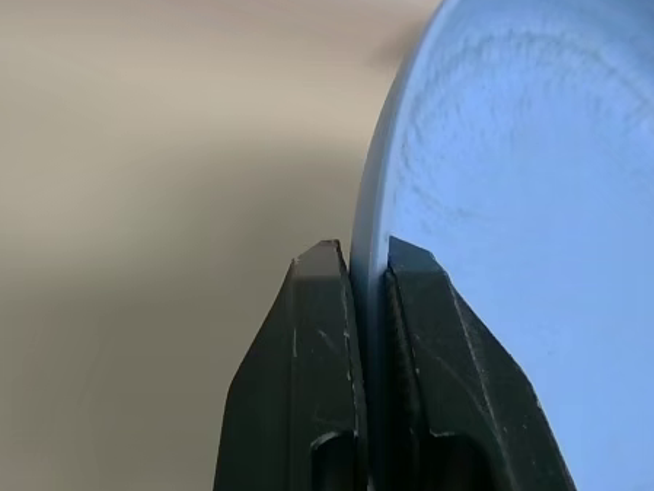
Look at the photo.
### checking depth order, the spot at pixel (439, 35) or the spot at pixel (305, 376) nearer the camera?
The spot at pixel (305, 376).

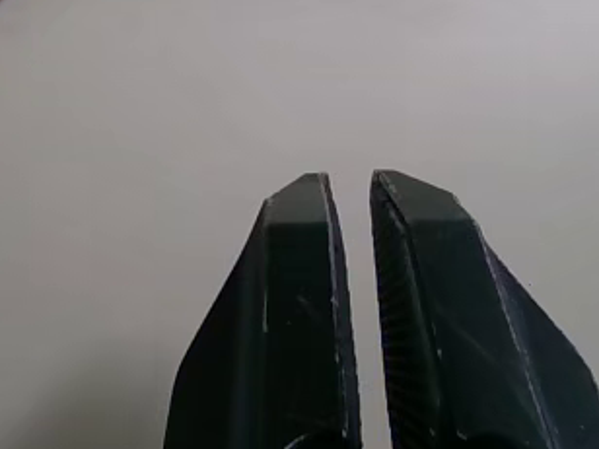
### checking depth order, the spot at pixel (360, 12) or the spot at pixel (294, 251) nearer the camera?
The spot at pixel (294, 251).

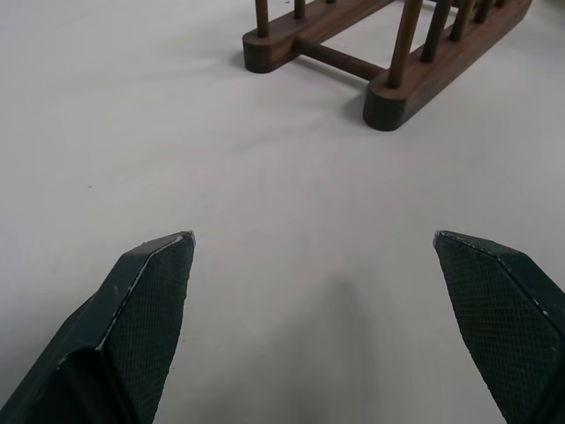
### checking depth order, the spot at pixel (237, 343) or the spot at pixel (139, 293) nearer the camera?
The spot at pixel (139, 293).

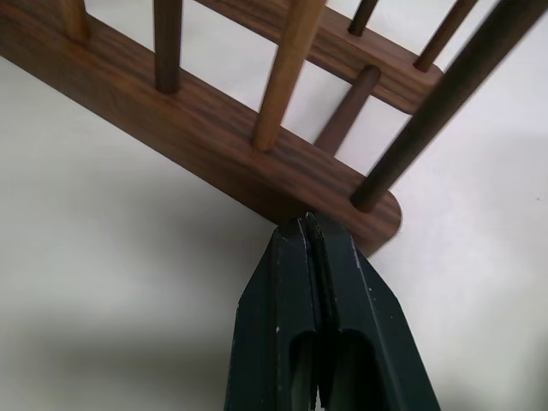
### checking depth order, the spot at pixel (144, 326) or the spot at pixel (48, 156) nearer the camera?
The spot at pixel (144, 326).

